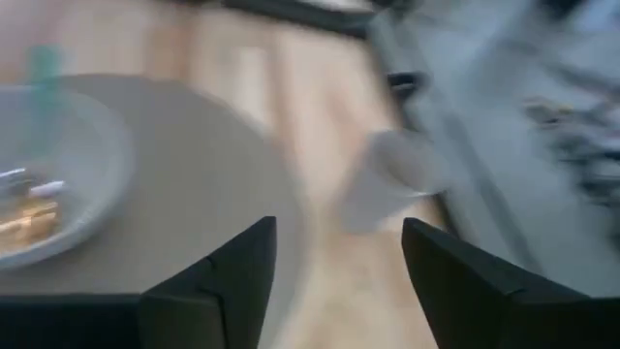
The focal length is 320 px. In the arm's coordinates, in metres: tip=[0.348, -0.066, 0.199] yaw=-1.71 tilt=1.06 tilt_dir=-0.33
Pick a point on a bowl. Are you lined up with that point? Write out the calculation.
Bowl: pixel (48, 184)
Where the gripper would land if lowered vertically: (243, 343)
Error right in the image ≈ -0.197 m
Error up in the image ≈ 0.119 m
Image right, in the arm's axes = (cos(yaw), sin(yaw)) = (cos(-1.71), sin(-1.71)) = (-0.139, -0.990)
Image up, in the arm's axes = (-sin(yaw), cos(yaw)) = (0.990, -0.139)
Move = error right * image right + error up * image up = -0.197 * (-0.139, -0.990) + 0.119 * (0.990, -0.139) = (0.145, 0.178) m
Goal = tip + move = (0.348, -0.066) + (0.145, 0.178) = (0.493, 0.112) m
Distance to move = sqrt(0.145^2 + 0.178^2) = 0.230 m
Lined up (within 0.02 m)? 0.230 >= 0.02, so no
